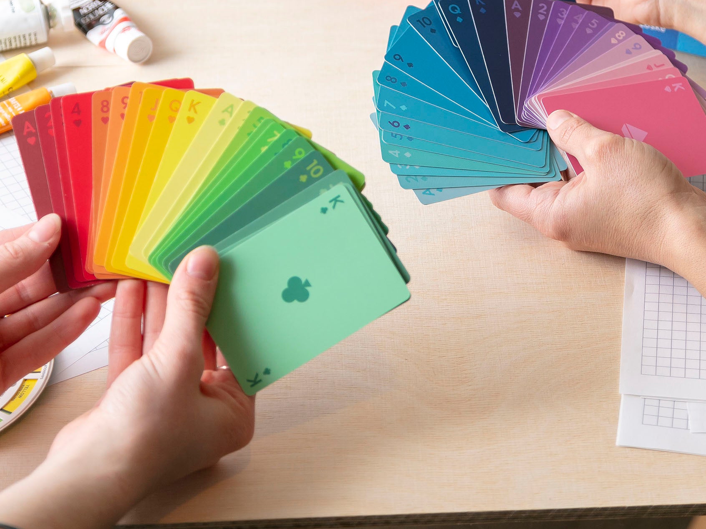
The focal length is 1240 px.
**Along whichever side is longest, how long is the green playing card at 302,287? Tell me briefly.**
Approximately 9.1 centimetres.

**Do you know how wide the green playing card at 302,287 is? Tell me briefly.**
Somewhere near 6.4 centimetres.

**Can you see whether the green playing card at 302,287 or the pink playing card at 651,121 is farther from the camera? Answer in a sentence.**
The pink playing card lies farther out.

